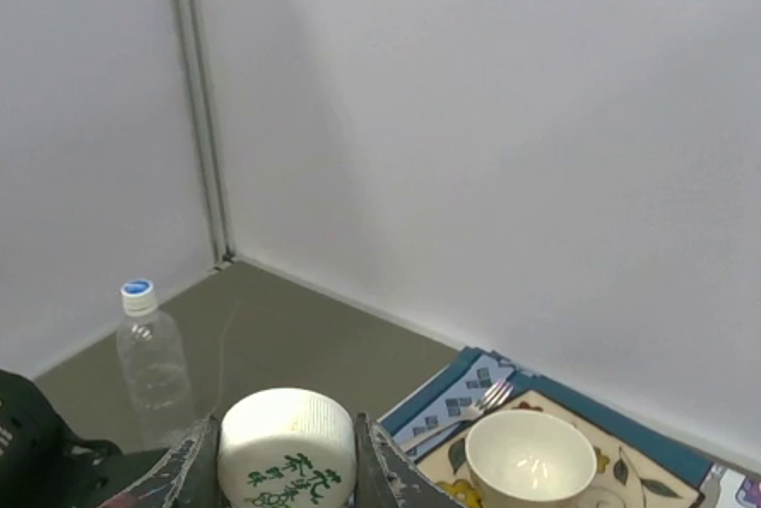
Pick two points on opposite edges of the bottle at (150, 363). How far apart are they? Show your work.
Real span ≈ 6.2 cm
Endpoints: (121, 370), (183, 357)
Span in the image = √((183 − 121)² + (370 − 357)²) = 63 px
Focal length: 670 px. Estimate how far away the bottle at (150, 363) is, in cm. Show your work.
Distance from the camera = focal length × real span / span in the image = 670 × 6.2 / 63 = 65.9 cm
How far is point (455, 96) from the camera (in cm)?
74.4
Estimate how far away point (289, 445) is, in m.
0.128
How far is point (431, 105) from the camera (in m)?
0.768
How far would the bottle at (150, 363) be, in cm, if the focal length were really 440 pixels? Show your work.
Distance from the camera = focal length × real span / span in the image = 440 × 6.2 / 63 = 43.3 cm
